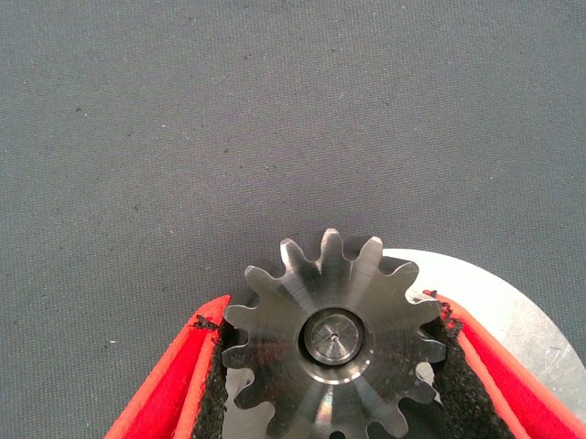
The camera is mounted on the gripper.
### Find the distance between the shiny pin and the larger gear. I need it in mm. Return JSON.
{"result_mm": 13}

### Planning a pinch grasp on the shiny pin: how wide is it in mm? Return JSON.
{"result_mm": 13}

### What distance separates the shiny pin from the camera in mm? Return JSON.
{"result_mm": 76}

